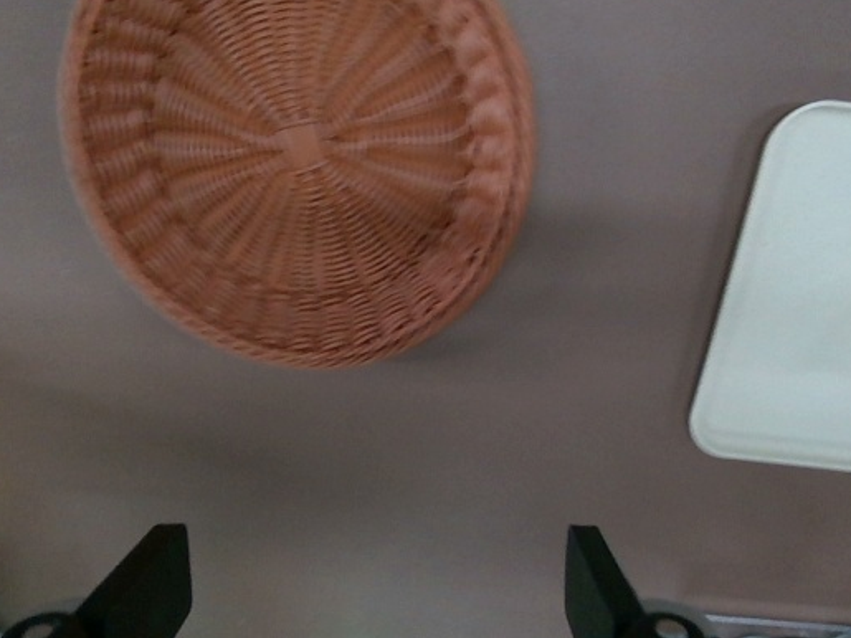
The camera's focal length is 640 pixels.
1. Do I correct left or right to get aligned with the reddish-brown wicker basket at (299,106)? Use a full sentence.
Aligning the TCP with the reddish-brown wicker basket at (299,106) requires a shift to the left.
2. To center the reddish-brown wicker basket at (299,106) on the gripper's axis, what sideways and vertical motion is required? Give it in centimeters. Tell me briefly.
Shift 7.4 cm left and 15.5 cm up.
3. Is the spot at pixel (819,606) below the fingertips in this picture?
Yes.
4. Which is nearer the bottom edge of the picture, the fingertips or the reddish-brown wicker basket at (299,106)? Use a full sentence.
The fingertips are closer to the bottom edge than the reddish-brown wicker basket at (299,106).
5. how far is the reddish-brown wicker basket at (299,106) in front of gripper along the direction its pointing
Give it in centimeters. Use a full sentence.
Only counting the approach direction, the reddish-brown wicker basket at (299,106) is forward of the fingertip plane by 29.4 cm.
